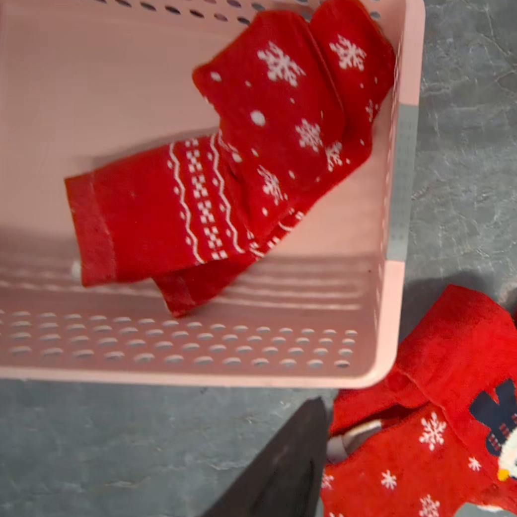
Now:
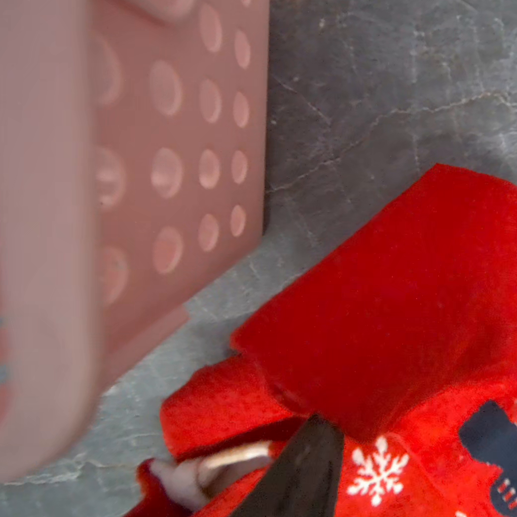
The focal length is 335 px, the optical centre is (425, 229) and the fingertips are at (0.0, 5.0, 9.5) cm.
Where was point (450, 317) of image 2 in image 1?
[461, 351]
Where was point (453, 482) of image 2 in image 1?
[467, 436]
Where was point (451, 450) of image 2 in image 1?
[466, 418]
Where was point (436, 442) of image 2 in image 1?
[459, 413]
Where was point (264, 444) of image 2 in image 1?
[378, 420]
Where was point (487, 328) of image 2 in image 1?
[477, 355]
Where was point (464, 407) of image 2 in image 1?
[471, 394]
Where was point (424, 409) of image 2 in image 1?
[453, 395]
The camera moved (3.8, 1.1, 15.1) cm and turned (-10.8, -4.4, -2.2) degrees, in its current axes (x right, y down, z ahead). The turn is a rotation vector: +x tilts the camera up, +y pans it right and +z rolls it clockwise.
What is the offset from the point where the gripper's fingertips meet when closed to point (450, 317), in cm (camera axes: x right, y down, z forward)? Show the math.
Match in image 1: (461, 351)
Lens distortion: small, but non-square pixels can throw off triangulation
Depth by eye ≈ 9.5 cm
Right of the camera = (x − centre x) × depth / focal length = (450 − 425) × 9.5 / 335 = 0.7 cm
Down from the camera = (y − centre y) × depth / focal length = (317 − 229) × 9.5 / 335 = 2.5 cm
From the fingertips = (right, down, depth) − fingertips = (0.7, 2.5, 9.5) − (0.0, 5.0, 9.5) = (0.7, -2.5, 0.0) cm
Would closing now pinch that exact spot? no
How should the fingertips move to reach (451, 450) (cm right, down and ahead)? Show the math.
Match in image 1: (466, 418)
Lens distortion: small, but non-square pixels can throw off triangulation
Depth by eye ≈ 11.8 cm
Right of the camera ≈ 0.9 cm
Down from the camera ≈ 7.3 cm
From the fingertips = (right, down, depth) − fingertips = (0.9, 7.3, 11.8) − (0.0, 5.0, 9.5) = (0.9, 2.3, 2.3) cm
Would closing now pinch that exact spot? no
